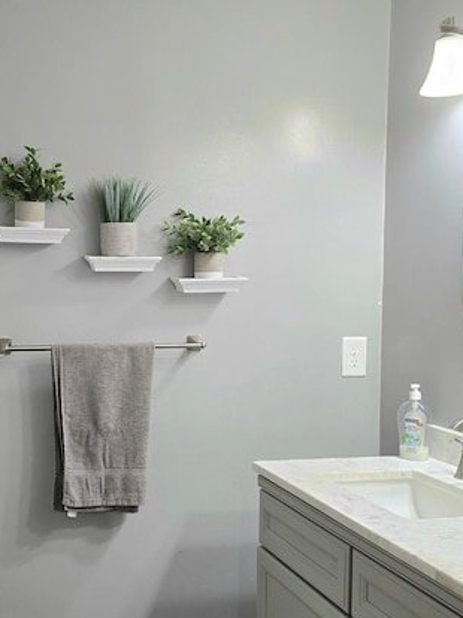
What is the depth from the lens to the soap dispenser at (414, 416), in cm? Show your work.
Edge pixels: (413, 383), (412, 460)
True size across the line of sight ≈ 21.9 cm
Size in pixels = √((413 - 412)² + (460 - 383)²) = 77 px
Focal length ≈ 900 px
Depth = focal length · true size / size in pixels = 900 · 21.9 / 77 = 256.0 cm
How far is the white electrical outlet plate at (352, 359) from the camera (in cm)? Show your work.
Edge pixels: (354, 336), (354, 378)
True size across the line of sight ≈ 13.5 cm
Size in pixels = 378 - 336 = 42 px
Depth = focal length · true size / size in pixels = 900 · 13.5 / 42 = 289.3 cm
